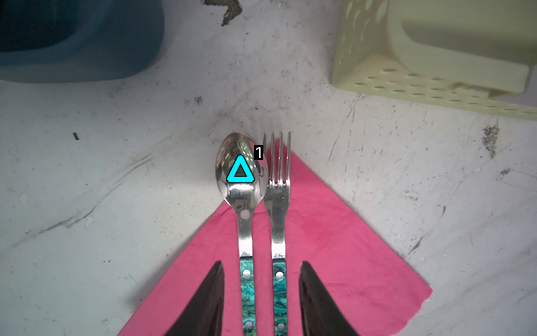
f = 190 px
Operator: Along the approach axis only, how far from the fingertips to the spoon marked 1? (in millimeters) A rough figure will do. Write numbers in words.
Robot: sixty-two millimetres
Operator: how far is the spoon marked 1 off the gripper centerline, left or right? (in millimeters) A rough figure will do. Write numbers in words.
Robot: fifteen millimetres to the left
